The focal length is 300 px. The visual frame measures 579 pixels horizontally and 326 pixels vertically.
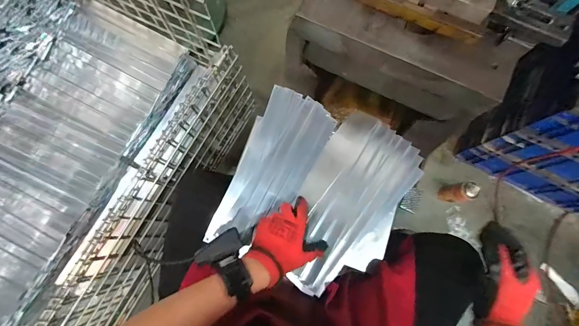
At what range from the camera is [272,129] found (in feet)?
1.958

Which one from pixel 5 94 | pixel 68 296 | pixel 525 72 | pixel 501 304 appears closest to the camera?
pixel 501 304

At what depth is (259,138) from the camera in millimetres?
595

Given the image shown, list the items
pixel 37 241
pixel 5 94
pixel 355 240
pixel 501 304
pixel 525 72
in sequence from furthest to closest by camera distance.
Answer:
pixel 37 241, pixel 525 72, pixel 5 94, pixel 355 240, pixel 501 304

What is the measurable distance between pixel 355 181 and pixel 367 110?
23.10 inches

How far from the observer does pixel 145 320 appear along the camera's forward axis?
346 mm

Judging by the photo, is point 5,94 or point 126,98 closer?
point 5,94

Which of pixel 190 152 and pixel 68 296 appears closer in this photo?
pixel 68 296

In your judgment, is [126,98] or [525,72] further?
[126,98]

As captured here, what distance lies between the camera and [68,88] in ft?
2.988

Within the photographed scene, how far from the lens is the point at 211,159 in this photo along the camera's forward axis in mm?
922

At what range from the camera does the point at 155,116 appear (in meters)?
0.817

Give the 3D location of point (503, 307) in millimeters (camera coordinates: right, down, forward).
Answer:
(269, 181, 379)

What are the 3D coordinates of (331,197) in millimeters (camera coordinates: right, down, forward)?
(78, 64, 561)

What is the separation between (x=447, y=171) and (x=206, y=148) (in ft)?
2.924

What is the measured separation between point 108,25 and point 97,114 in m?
0.319

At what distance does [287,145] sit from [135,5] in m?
0.545

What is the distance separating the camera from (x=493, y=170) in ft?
3.468

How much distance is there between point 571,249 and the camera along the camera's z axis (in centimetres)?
109.4

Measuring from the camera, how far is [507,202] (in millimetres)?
1115

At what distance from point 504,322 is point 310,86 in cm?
62.2

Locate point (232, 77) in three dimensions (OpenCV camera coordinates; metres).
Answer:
(-0.150, -0.224, 0.789)

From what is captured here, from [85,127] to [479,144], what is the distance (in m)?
1.339
